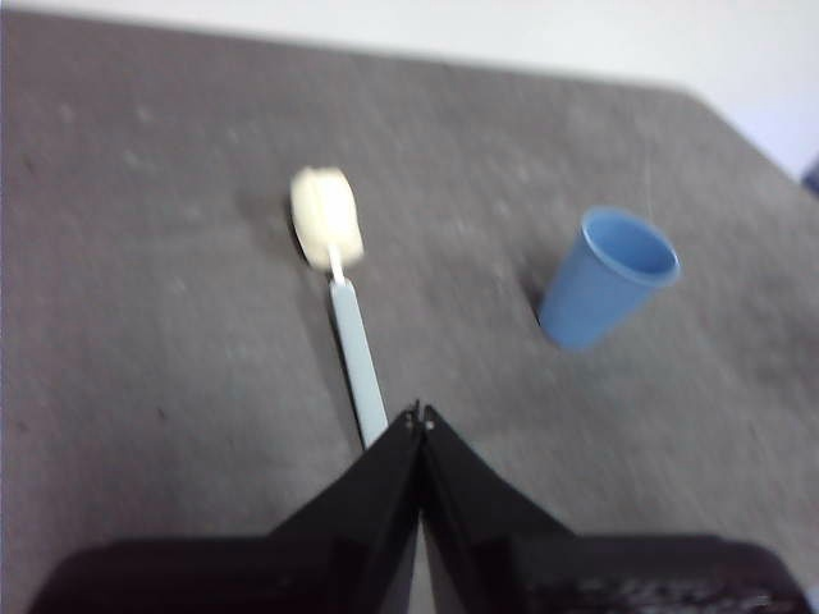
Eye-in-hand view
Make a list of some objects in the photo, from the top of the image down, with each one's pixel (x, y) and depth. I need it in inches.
white brush: [324, 214]; 18.7 in
blue plastic cup: [617, 260]; 19.5 in

